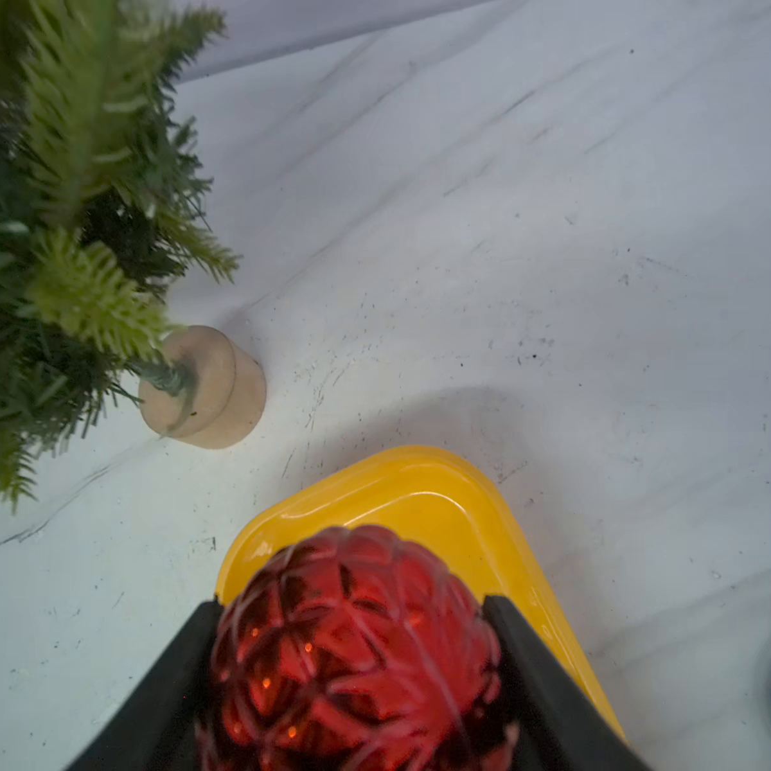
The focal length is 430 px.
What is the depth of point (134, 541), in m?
0.331
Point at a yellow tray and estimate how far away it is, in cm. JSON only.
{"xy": [416, 491], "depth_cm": 28.0}
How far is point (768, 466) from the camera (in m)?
0.241
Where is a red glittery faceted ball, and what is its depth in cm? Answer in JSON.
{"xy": [355, 651], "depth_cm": 6.5}
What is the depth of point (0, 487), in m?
0.148
